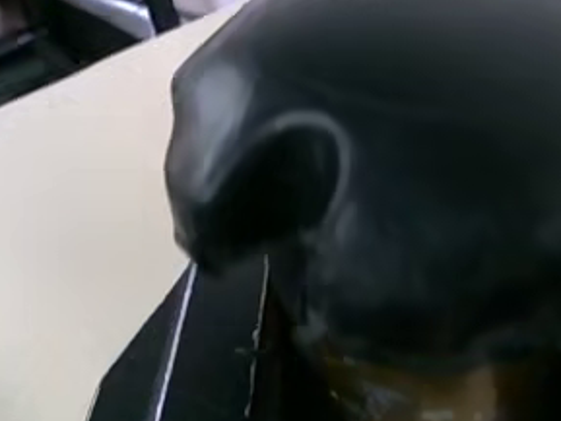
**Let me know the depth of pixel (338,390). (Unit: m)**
0.067 m.

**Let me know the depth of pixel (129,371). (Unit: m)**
0.067 m.

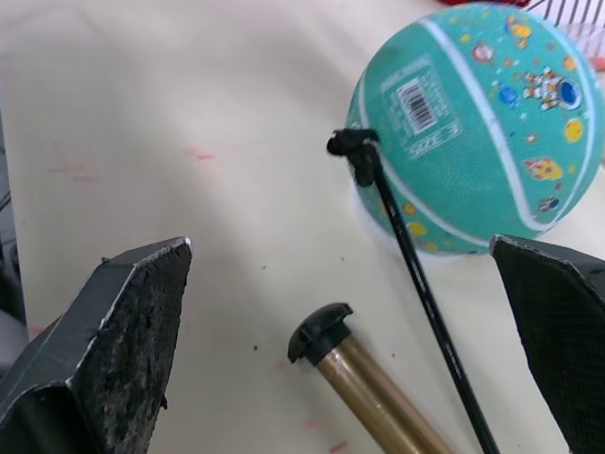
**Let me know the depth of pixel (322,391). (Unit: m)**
0.256 m.

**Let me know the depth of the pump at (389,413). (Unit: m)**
0.231 m.

